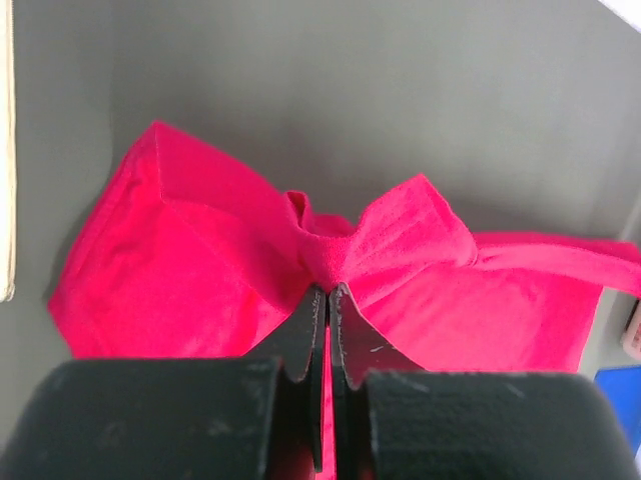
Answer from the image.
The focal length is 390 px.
[request] What's the distance from my viewpoint to the surface at column 607, row 260?
a: 201.2 cm b: 96.3 cm c: 420.3 cm d: 46.1 cm
[reply] d: 46.1 cm
[request] What's the camera depth reading for the surface at column 89, row 124?
a: 39.4 cm b: 22.7 cm c: 68.2 cm d: 13.1 cm
[reply] b: 22.7 cm
[request] How far back from the lens is the surface at column 435, row 407?
a: 3.1 cm b: 1.8 cm
[reply] a: 3.1 cm
[request] Range to the surface at column 547, row 136?
a: 27.8 cm b: 40.3 cm c: 13.1 cm d: 19.1 cm
[reply] b: 40.3 cm
[request] Estimate the distance between the camera and the surface at column 384, row 462.
a: 1.9 cm b: 3.0 cm c: 4.8 cm d: 7.7 cm
[reply] b: 3.0 cm
